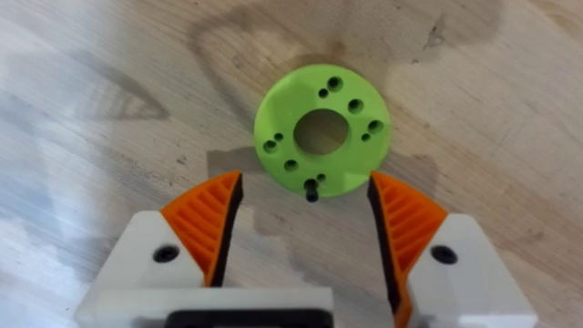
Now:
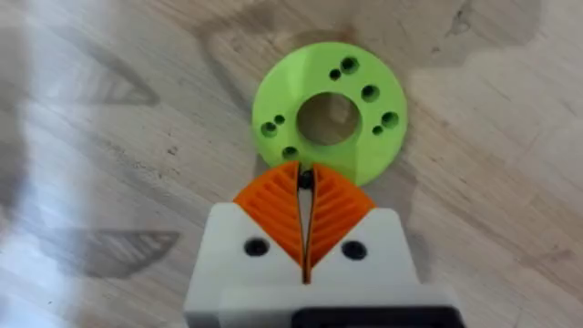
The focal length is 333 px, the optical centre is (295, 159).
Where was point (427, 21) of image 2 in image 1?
[406, 36]
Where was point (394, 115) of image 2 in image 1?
[379, 122]
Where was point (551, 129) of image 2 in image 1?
[519, 126]
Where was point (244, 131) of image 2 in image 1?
[248, 140]
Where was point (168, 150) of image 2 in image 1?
[177, 160]
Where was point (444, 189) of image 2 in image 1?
[428, 183]
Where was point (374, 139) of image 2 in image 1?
[364, 145]
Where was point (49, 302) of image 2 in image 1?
[66, 308]
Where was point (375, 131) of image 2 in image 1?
[364, 138]
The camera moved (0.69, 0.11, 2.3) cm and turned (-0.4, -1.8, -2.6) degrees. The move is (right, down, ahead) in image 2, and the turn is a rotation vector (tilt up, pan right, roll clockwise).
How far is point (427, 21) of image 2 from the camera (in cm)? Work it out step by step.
Match in image 1: (406, 36)
Lens distortion: small
Corrected for the turn = (406, 36) rotated by (0.4, 1.8, 2.6) degrees = (424, 37)
Shift in y = 37 − 21 = 16 px
Pixels from centre = 37 − 159 = -122 px
Depth = (focal length × move down − pixels from centre × move ahead) ÷ shift = (333 × 0.11 − (-122) × 2.3) ÷ 16 = (36.63 − (-280.6)) ÷ 16 = 317.23 ÷ 16 = 19.8 cm
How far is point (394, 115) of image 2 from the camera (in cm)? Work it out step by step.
Match in image 1: (379, 122)
Lens distortion: small
Corrected for the turn = (379, 122) rotated by (0.4, 1.8, 2.6) degrees = (392, 123)
Shift in y = 123 − 115 = 8 px, too small to triangulate
Depth ≈ 20.1 cm
